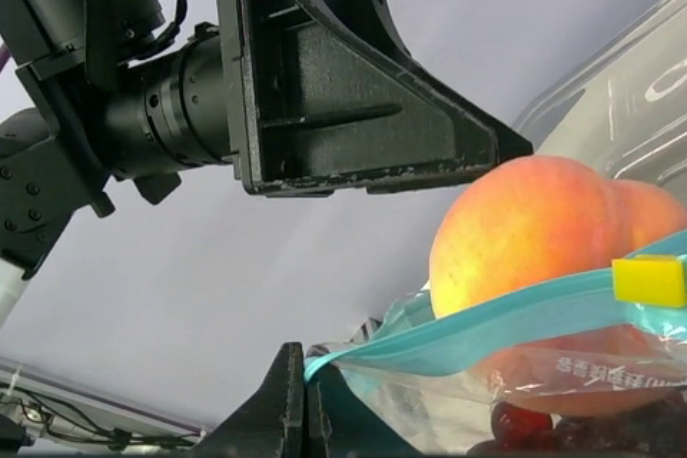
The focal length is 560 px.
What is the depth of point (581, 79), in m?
0.422
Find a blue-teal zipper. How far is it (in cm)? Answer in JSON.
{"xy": [518, 304], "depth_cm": 12.5}
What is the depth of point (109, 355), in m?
0.747
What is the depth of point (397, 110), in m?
0.188
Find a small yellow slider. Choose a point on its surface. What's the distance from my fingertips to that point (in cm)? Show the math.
Where the fingertips would meet: pixel (305, 356), depth: about 14.9 cm
Small yellow slider: pixel (650, 281), depth: about 12.2 cm
Forward = object depth - fingertip depth = 12.2 - 14.9 = -2.7 cm
Right of the fingertips: about 7.6 cm
Down from the fingertips: about -2.0 cm
Total distance = sqrt(forward^2 + right^2 + down^2) = sqrt((-2.7)^2 + 7.6^2 + (-2.0)^2) = 8.3 cm
